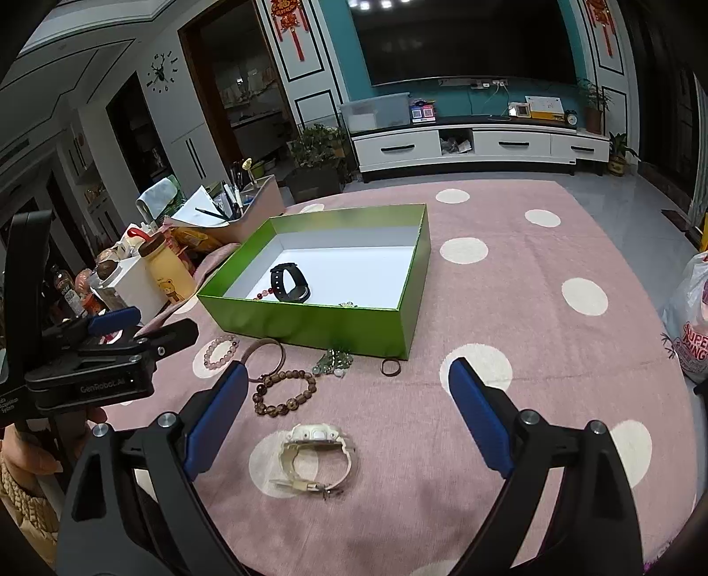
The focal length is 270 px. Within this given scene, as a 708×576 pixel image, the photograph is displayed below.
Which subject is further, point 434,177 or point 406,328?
point 434,177

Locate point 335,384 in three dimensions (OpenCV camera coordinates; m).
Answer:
(-0.016, 0.099, 0.267)

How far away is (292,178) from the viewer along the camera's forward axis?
1825mm

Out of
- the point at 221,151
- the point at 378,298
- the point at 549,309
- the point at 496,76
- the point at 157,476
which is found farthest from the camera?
the point at 221,151

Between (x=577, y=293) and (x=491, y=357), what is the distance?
158 mm

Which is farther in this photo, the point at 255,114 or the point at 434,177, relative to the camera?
the point at 255,114

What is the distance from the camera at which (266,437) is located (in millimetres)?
232

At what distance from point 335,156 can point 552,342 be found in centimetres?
206.2

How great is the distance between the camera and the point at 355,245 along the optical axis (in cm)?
44.3

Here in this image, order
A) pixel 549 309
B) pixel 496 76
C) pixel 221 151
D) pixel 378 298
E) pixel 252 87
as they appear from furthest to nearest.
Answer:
pixel 252 87 > pixel 221 151 > pixel 496 76 > pixel 378 298 > pixel 549 309

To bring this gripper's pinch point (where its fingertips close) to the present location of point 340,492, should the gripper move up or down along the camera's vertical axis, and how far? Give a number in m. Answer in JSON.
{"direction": "down", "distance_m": 0.132}

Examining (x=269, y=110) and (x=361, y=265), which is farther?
(x=269, y=110)

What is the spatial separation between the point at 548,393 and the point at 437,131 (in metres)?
1.82

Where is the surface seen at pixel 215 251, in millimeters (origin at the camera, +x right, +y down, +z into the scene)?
(-299, -79, 548)

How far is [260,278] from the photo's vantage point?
0.45 meters

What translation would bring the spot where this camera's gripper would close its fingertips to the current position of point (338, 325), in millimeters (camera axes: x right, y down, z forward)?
(-13, 0, 130)

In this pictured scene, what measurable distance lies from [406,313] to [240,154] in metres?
3.00

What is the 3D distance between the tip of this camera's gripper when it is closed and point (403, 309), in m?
0.12

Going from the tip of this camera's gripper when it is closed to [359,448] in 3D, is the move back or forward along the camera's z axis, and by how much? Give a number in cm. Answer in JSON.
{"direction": "forward", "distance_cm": 7.8}

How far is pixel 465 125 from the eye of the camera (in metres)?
1.46

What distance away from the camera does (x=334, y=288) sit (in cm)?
38.2

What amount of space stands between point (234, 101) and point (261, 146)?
119.5cm

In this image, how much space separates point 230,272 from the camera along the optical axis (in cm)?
38.8

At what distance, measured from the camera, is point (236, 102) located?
322.1 cm

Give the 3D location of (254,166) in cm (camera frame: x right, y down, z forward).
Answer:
(-119.6, -150.2, 300.7)

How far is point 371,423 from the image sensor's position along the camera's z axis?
0.734ft

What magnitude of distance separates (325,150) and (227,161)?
3.896 feet
